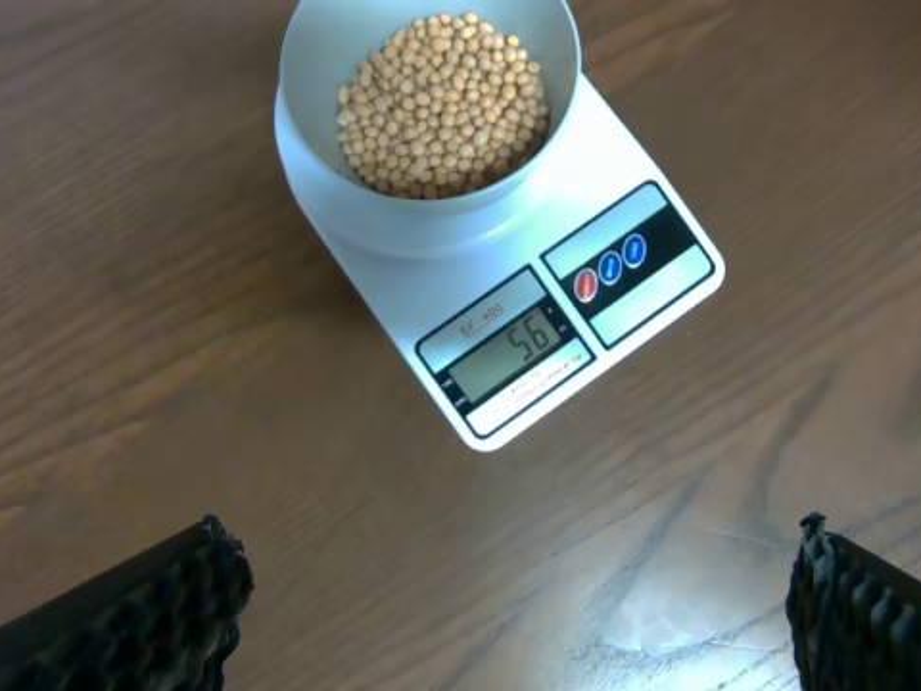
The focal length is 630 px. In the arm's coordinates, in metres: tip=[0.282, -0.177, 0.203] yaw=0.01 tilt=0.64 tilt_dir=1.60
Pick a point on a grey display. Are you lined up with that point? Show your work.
Grey display: at (515, 342)
Going straight down, the gripper lands at: (525, 493)
Gap right in the picture ≈ -0.005 m
Gap up in the picture ≈ 0.071 m
Picture right, in the arm's axes = (cos(yaw), sin(yaw)) = (cos(0.01), sin(0.01)) = (1.000, 0.010)
Picture up, in the arm's axes = (-sin(yaw), cos(yaw)) = (-0.010, 1.000)
Move = gap right · picture right + gap up · picture up = -0.005 · (1.000, 0.010) + 0.071 · (-0.010, 1.000) = (-0.006, 0.071) m
Target = tip + move = (0.282, -0.177) + (-0.006, 0.071) = (0.276, -0.106) m
Distance to move = √((-0.006)² + 0.071²) = 0.071 m
Lined up (within 0.02 m)? 0.071 ≥ 0.02, so no
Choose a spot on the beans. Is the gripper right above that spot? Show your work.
Beans: at (444, 104)
Going straight down, the gripper lands at: (525, 493)
Gap right in the picture ≈ -0.037 m
Gap up in the picture ≈ 0.172 m
Picture right, in the arm's axes = (cos(yaw), sin(yaw)) = (cos(0.01), sin(0.01)) = (1.000, 0.010)
Picture up, in the arm's axes = (-sin(yaw), cos(yaw)) = (-0.010, 1.000)
Move = gap right · picture right + gap up · picture up = -0.037 · (1.000, 0.010) + 0.172 · (-0.010, 1.000) = (-0.039, 0.172) m
Target = tip + move = (0.282, -0.177) + (-0.039, 0.172) = (0.243, -0.005) m
Distance to move = √((-0.039)² + 0.172²) = 0.176 m
Lined up (within 0.02 m)? 0.176 ≥ 0.02, so no
